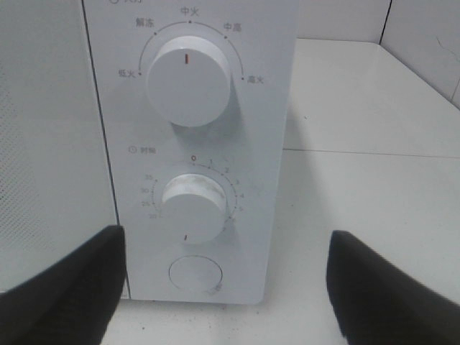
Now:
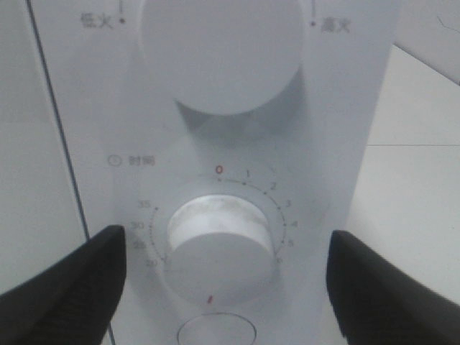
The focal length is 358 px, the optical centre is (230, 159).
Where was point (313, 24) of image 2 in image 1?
[242, 78]
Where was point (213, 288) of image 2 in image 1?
[187, 230]
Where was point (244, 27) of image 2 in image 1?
[198, 83]
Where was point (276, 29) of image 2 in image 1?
[214, 85]
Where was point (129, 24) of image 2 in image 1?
[143, 75]
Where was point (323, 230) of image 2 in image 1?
[260, 201]
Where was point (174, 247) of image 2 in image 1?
[164, 202]
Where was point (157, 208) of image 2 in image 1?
[156, 180]
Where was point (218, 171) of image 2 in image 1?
[193, 159]
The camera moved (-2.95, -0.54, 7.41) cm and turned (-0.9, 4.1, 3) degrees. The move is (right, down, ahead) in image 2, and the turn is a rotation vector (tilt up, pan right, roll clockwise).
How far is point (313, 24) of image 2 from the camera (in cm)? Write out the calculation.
In image 1: (242, 78)
Lens distortion: small
With the camera's turn undone = (242, 78) rotated by (0.9, -4.1, -3) degrees = (212, 72)
Disparity in x = 212 - 313 = -101 px
Pixels from centre = 212 - 230 = -18 px
Depth = (focal length · move right - pixels from centre · move ahead) / disparity = (358 · (-2.95) - (-18) · 7.41) / (-101) = (-1056.1 - (-133.38)) / (-101) = -922.72 / (-101) = 9.1 cm
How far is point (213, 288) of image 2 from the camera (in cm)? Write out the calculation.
In image 1: (187, 230)
Lens distortion: small
With the camera's turn undone = (187, 230) rotated by (0.9, -4.1, -3) degrees = (165, 228)
Disparity in y = 228 - 288 = -60 px
Pixels from centre = 228 - 159 = 69 px
Depth = (focal length · move down - pixels from centre · move ahead) / disparity = (358 · (-0.54) - 69 · 7.41) / (-60) = (-193.32 - 511.29) / (-60) = -704.61 / (-60) = 11.7 cm
